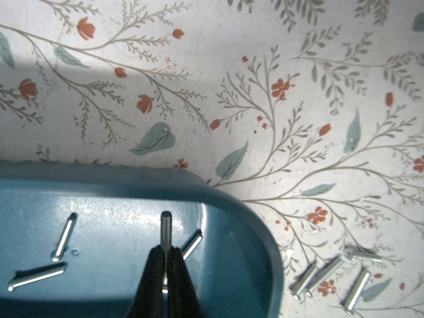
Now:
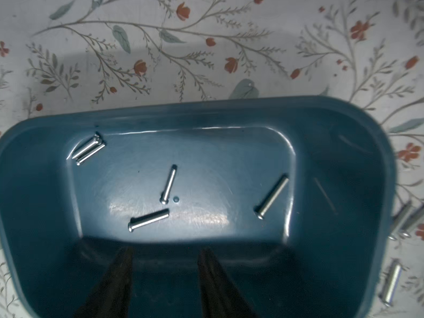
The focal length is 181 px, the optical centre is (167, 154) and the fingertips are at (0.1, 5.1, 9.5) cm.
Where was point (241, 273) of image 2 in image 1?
out of view
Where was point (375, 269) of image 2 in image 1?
out of view
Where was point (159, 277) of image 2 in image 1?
out of view
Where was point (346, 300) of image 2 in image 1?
out of view
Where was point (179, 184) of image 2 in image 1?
[79, 235]
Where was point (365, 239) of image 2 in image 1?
out of view
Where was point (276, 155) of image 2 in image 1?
[189, 212]
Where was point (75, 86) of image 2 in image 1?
out of view
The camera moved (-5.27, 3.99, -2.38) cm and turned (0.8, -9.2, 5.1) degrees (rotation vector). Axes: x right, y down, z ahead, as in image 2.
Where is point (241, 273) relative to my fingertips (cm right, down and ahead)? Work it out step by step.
Same point in image 1: out of view, so can't triangulate
Depth ≈ 17.8 cm
Right of the camera ≈ 7.3 cm
Down from the camera ≈ 10.9 cm
Offset = (right, down, depth) − fingertips = (7.3, 10.9, 17.8) − (0.1, 5.1, 9.5) = (7.2, 5.8, 8.3) cm
Would closing now pinch that exact spot? no
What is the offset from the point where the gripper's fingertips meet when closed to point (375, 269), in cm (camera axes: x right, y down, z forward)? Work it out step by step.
Same point in image 1: out of view, so can't triangulate
Depth ≈ 11.1 cm
Right of the camera ≈ 12.8 cm
Down from the camera ≈ 6.6 cm
Offset = (right, down, depth) − fingertips = (12.8, 6.6, 11.1) − (0.1, 5.1, 9.5) = (12.7, 1.5, 1.6) cm
Would closing now pinch that exact spot? no
